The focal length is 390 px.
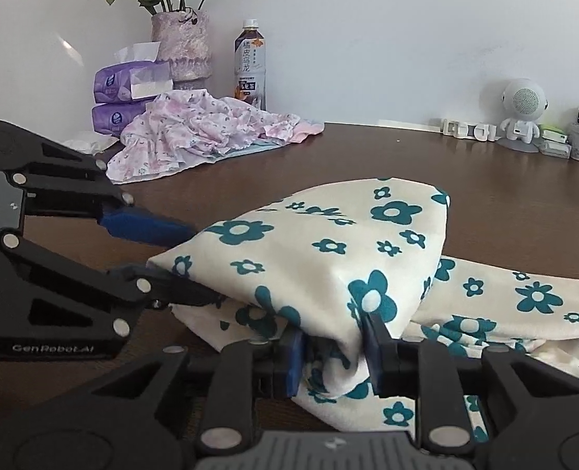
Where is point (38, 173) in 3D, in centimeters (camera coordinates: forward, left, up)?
(17.0, 13.1, 3.0)

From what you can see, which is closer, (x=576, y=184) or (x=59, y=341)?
(x=59, y=341)

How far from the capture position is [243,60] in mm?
702

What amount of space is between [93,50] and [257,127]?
67.4cm

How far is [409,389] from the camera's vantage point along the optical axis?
8.8cm

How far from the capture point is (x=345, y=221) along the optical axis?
0.175 m

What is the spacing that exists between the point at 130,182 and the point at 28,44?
3.317 ft

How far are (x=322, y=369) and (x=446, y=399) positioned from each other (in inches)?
2.87

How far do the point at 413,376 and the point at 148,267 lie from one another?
0.143 m

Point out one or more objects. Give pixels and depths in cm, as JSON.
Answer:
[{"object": "pink patterned garment", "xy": [191, 133], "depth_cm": 53.6}, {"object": "flowered cloth", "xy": [338, 253], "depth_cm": 14.8}, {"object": "drink bottle", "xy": [250, 65], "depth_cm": 70.6}]

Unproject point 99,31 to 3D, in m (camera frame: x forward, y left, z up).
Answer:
(0.856, 0.530, 0.537)

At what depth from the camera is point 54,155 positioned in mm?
183

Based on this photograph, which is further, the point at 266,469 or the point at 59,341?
the point at 59,341

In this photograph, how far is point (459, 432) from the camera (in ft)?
0.175

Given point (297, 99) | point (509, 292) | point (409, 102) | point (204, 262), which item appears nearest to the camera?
point (204, 262)

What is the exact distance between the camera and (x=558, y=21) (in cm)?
52.4

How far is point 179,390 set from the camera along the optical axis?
77mm

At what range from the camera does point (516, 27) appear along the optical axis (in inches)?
22.24
